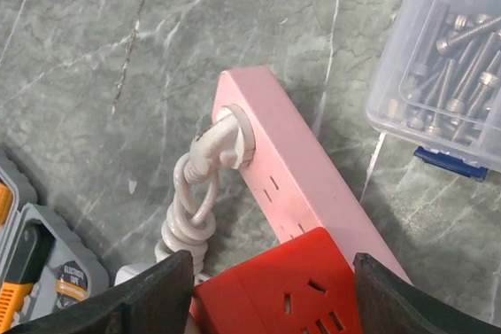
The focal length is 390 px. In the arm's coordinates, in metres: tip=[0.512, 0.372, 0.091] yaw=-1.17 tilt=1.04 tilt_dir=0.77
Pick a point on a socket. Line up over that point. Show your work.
Socket: at (304, 198)
Where the gripper would land: (272, 259)
Error right in the picture ≈ -0.001 m
Error up in the picture ≈ 0.025 m
Picture right, in the arm's axes = (cos(yaw), sin(yaw)) = (cos(-1.17), sin(-1.17)) = (0.390, -0.921)
Picture up, in the arm's axes = (-sin(yaw), cos(yaw)) = (0.921, 0.390)
Move = error right × picture right + error up × picture up = -0.001 × (0.390, -0.921) + 0.025 × (0.921, 0.390) = (0.023, 0.011) m
Target = tip + move = (0.512, 0.372) + (0.023, 0.011) = (0.535, 0.383) m
Distance to move = √(0.023² + 0.011²) = 0.025 m
Lined up before the move (within 0.02 m)? 0.025 ≥ 0.02, so no
